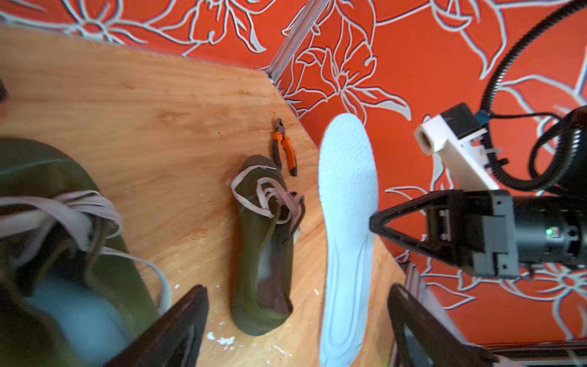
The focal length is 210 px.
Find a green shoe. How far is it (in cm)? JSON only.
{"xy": [272, 209], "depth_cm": 29.9}
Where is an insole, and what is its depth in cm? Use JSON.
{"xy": [86, 316], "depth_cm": 15.1}
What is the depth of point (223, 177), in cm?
36.1
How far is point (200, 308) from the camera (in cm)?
8.9
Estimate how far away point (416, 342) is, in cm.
7.5
